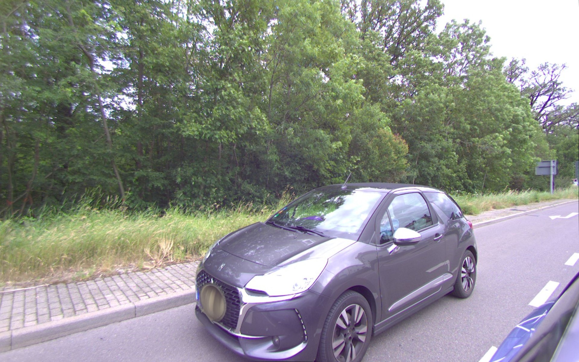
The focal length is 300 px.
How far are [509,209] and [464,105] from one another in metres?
14.4

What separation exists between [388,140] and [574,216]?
880cm

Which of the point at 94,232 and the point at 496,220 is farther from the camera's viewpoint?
the point at 496,220

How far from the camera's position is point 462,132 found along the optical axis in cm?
2588

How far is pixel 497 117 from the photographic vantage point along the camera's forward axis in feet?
73.9

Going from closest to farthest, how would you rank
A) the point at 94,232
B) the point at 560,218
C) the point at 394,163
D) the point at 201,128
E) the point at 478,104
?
the point at 94,232 < the point at 201,128 < the point at 560,218 < the point at 394,163 < the point at 478,104

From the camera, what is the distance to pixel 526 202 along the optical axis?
2039 centimetres

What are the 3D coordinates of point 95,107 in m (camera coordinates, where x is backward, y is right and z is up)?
(-11.69, -7.43, 2.63)

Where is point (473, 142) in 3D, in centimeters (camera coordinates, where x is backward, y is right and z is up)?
(-2334, 1462, 262)

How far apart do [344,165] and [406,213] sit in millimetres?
13329

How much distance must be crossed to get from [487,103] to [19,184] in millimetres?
31686

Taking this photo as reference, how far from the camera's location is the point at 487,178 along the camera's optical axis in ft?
98.8

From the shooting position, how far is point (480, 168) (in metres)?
28.2

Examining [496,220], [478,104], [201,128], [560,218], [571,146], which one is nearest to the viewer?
[201,128]

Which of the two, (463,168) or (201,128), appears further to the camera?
(463,168)

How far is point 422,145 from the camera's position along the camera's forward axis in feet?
71.0

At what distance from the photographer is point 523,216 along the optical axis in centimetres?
1337

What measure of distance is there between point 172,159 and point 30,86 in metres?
4.98

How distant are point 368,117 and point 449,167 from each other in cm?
920

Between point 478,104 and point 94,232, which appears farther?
point 478,104

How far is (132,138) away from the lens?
10.9 m

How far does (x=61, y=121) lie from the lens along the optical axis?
1677cm

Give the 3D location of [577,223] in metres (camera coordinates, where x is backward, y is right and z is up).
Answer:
(-11.30, 11.04, -1.65)
